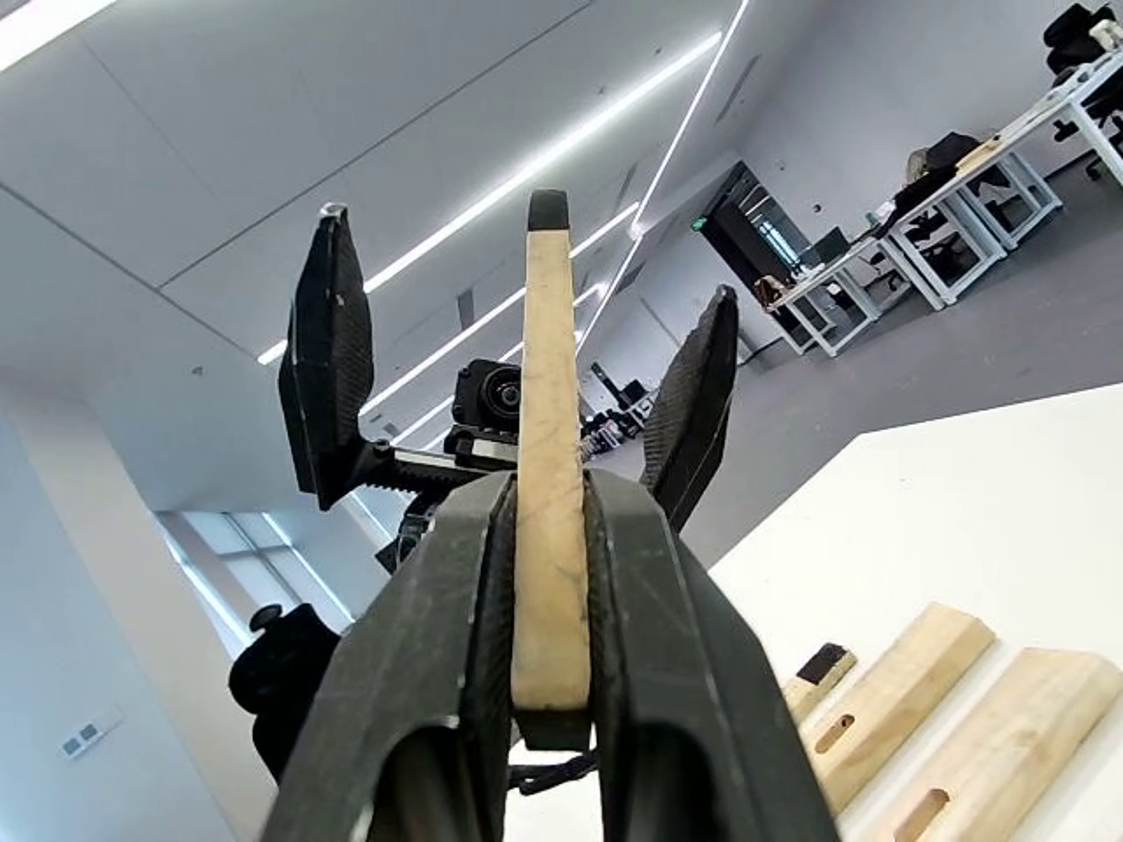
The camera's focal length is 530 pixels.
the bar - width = 1.1 cm.
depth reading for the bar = 10.5 cm.
